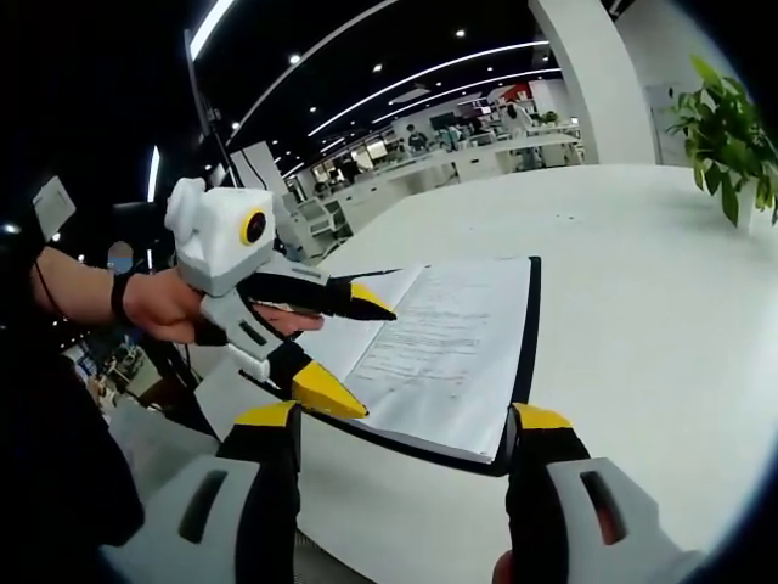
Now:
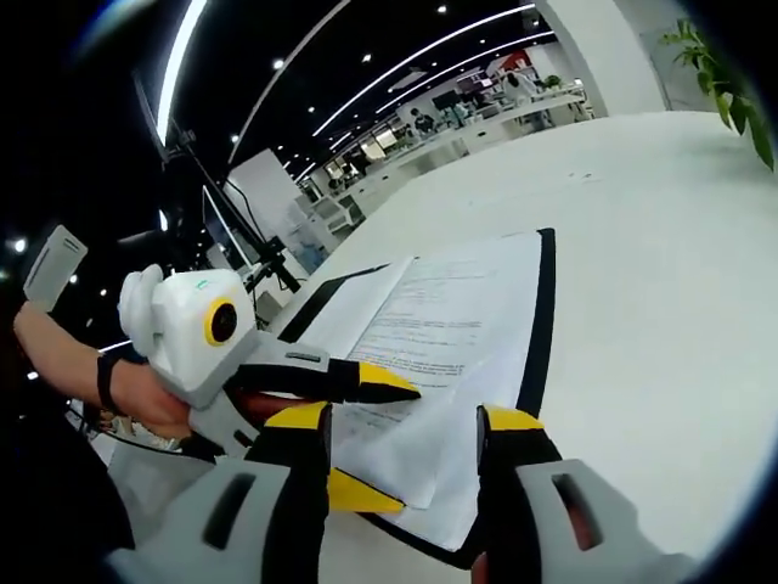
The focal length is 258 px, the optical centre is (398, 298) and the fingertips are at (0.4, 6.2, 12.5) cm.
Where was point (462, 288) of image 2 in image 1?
[461, 300]
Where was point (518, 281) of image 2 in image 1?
[510, 300]
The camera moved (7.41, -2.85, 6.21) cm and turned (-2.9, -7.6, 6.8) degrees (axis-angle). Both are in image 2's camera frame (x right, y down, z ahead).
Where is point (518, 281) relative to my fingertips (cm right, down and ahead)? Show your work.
Same point in image 1: (510, 300)
Lens distortion: too large to triangulate
Depth by eye ≈ 21.8 cm
Right of the camera ≈ 10.9 cm
Down from the camera ≈ -1.5 cm
From the fingertips = (right, down, depth) − fingertips = (10.9, -1.5, 21.8) − (0.4, 6.2, 12.5) = (10.5, -7.7, 9.3) cm
Is that point where the fingertips would close? no
